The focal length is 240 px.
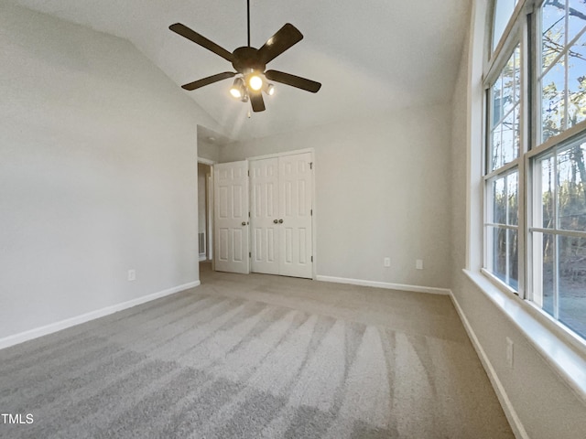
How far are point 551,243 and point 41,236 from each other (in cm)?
351

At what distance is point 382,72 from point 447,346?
2765mm

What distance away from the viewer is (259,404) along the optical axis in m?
1.25

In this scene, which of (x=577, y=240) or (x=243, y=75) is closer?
(x=577, y=240)

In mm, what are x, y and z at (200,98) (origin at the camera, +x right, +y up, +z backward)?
(-1324, 1745, -3400)

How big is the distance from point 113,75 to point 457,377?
13.2ft

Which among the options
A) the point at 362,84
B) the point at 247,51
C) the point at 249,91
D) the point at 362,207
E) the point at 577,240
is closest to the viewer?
the point at 577,240

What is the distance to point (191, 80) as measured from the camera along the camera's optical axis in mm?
3084

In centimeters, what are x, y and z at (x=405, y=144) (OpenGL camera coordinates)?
(149, 100, -314)

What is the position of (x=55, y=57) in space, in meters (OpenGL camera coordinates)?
(-2.17, 1.49, -2.16)

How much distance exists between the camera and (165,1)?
2227 millimetres

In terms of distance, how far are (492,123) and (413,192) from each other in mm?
1333

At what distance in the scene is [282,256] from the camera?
4008mm

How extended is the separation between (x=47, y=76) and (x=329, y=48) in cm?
264

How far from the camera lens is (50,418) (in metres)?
1.18

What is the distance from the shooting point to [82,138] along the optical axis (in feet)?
7.66

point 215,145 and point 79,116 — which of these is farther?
point 215,145

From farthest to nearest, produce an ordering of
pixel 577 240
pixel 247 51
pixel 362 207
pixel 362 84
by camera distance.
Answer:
pixel 362 207 > pixel 362 84 > pixel 247 51 > pixel 577 240

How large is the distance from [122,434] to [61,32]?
326 cm

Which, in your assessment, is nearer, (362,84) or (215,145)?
(362,84)

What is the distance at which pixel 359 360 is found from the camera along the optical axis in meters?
1.63

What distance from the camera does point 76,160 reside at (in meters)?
2.29

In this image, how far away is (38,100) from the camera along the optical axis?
6.77ft
